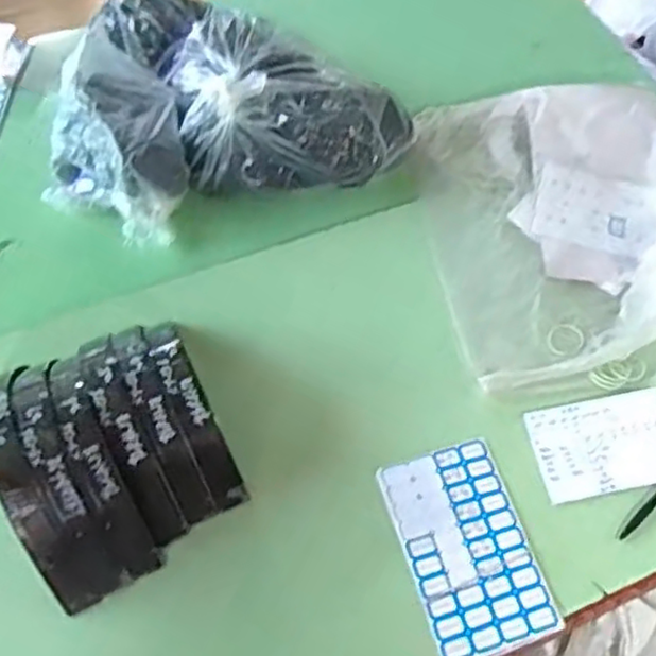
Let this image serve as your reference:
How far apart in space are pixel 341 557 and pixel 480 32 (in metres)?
0.871

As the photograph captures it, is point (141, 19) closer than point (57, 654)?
No

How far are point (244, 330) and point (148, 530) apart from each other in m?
0.243

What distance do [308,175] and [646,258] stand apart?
1.418ft

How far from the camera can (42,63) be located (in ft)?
3.684

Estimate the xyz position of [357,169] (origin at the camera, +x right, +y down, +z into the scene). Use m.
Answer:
(0.038, -0.201, 0.915)

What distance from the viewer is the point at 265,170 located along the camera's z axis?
0.885 m

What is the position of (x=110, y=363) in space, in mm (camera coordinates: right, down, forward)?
(-209, 34, 723)

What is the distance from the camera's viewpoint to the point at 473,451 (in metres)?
0.772

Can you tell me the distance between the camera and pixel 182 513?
28.78 inches

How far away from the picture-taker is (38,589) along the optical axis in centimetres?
70.3

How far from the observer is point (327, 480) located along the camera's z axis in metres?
0.768

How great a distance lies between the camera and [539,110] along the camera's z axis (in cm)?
96.5

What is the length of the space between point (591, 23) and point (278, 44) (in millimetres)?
564

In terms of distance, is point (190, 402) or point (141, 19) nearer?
point (190, 402)

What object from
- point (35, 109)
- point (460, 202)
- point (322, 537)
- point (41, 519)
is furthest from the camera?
point (35, 109)

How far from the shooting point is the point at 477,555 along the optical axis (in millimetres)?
716

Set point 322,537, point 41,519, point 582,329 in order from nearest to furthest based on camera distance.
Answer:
point 41,519
point 322,537
point 582,329

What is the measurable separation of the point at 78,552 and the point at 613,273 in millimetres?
664

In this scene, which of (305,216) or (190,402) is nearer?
(190,402)

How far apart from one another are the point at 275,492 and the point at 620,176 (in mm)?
596

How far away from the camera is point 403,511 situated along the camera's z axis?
744 mm

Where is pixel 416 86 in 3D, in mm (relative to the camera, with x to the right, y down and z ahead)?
(149, -406, 1207)
